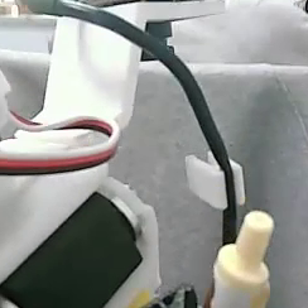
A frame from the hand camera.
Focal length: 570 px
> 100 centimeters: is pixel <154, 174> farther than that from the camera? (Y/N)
N
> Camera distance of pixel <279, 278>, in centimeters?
Roughly 57.5 centimeters.
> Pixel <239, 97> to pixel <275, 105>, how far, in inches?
Around 1.5 inches, point to point.
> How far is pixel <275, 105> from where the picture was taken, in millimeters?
Estimated at 561 millimeters.
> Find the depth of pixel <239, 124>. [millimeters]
Its depth is about 578 millimeters.
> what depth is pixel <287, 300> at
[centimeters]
About 57.2 centimeters.
